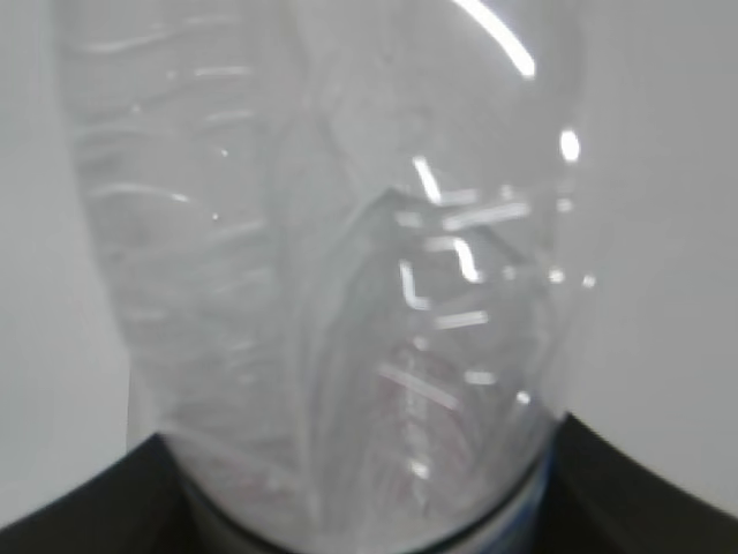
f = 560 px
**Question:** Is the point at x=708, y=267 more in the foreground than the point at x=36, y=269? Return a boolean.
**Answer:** true

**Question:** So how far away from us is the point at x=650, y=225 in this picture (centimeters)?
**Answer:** 33.2 centimeters

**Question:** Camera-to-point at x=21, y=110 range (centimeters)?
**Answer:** 37.3 centimeters

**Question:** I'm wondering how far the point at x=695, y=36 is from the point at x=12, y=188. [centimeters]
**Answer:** 43.7 centimeters

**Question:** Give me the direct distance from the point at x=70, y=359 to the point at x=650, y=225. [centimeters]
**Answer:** 37.5 centimeters

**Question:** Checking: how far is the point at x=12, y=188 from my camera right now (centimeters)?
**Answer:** 36.6 centimeters

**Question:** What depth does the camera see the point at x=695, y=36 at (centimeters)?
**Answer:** 34.5 centimeters

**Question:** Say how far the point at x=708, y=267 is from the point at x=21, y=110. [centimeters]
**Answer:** 43.4 centimeters

